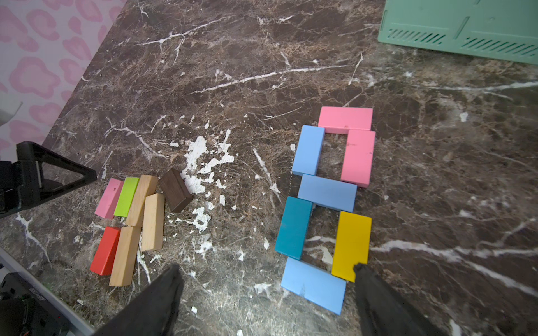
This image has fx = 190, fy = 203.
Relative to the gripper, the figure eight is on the right.
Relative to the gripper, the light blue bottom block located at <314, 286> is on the right.
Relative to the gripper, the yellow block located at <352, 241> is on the right.
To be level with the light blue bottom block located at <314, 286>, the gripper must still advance 5.7 centimetres.
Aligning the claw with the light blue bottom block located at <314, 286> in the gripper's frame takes 4.7 centimetres to the right and 9.5 centimetres down.
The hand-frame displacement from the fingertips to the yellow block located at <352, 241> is 8.6 centimetres to the right, 5.9 centimetres down and 7.8 centimetres forward.
